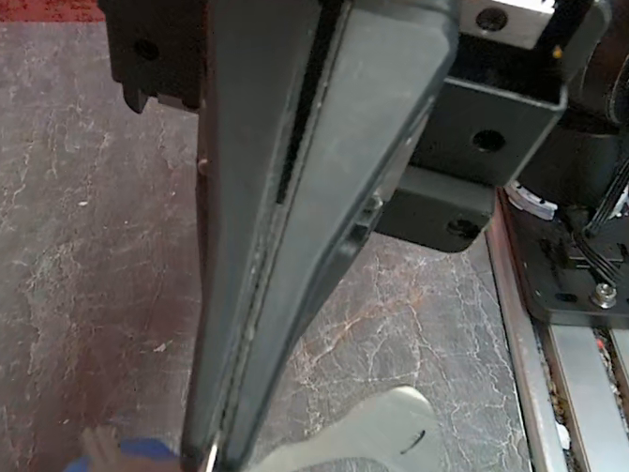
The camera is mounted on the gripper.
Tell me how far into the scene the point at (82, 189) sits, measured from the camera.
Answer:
17.4 inches
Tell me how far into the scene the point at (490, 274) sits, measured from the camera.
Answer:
15.6 inches
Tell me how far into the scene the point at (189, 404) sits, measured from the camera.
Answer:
4.0 inches
